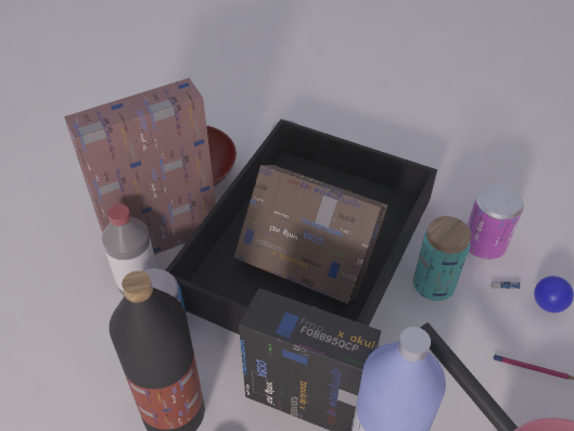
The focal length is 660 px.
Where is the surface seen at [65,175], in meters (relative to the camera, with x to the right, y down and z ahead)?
(-0.415, -0.075, 1.228)

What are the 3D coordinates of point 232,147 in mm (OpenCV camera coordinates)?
(-100, -125, 1207)

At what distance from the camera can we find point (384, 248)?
1112 mm

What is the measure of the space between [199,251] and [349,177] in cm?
33.0

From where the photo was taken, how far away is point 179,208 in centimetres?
105.6

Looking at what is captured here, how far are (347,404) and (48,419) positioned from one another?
0.42 m

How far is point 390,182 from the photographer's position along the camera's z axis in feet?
3.93

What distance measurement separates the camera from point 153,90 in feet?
3.06

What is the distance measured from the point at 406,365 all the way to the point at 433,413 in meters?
0.08

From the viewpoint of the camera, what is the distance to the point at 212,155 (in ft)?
4.09

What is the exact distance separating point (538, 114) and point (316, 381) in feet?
2.69

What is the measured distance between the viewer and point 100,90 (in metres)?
1.40

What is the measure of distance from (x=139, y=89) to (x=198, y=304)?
0.60m

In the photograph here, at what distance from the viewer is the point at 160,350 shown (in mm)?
718

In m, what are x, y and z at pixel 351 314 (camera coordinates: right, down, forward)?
(0.100, 0.154, 1.024)

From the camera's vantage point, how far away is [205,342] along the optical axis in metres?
0.99

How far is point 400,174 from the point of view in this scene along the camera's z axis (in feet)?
3.84

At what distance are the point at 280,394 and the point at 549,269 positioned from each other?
508 mm
